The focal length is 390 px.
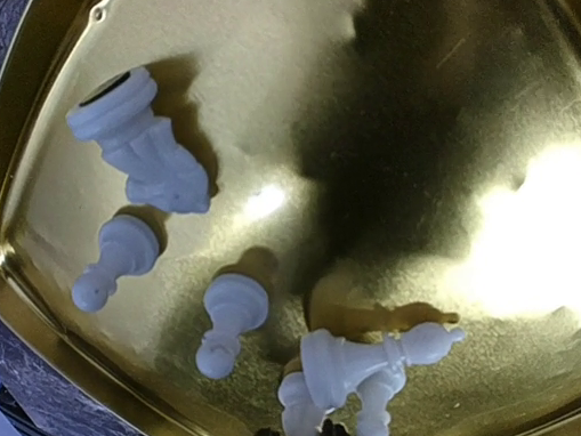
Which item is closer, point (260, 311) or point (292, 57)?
point (292, 57)

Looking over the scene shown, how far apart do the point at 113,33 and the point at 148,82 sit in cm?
1.6

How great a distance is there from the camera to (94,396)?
122 mm

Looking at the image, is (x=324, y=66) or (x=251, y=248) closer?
(x=324, y=66)

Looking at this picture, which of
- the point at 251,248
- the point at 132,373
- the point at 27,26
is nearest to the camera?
the point at 27,26

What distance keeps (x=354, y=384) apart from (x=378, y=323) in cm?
1.6

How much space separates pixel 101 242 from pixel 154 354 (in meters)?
0.050

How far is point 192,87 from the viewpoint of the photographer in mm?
69

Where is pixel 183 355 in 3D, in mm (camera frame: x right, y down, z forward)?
(-33, 42, 113)

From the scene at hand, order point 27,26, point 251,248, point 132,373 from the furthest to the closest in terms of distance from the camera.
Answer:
point 132,373, point 251,248, point 27,26

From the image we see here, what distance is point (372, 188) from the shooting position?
0.073 metres

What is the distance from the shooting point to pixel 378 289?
8.4 centimetres

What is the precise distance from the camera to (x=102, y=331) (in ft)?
0.387

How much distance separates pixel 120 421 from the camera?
165mm

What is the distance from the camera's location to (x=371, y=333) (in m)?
0.092

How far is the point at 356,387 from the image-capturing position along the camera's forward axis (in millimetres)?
89

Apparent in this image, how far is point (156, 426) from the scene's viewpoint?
0.436 ft

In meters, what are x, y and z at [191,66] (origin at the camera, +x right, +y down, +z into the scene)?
(-0.018, -0.028, 0.067)

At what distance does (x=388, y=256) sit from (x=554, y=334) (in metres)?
0.050

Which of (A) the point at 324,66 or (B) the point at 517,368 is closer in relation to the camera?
(A) the point at 324,66

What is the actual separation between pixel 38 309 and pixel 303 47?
0.422 feet

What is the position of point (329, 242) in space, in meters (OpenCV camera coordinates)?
(0.008, 0.005, 0.081)
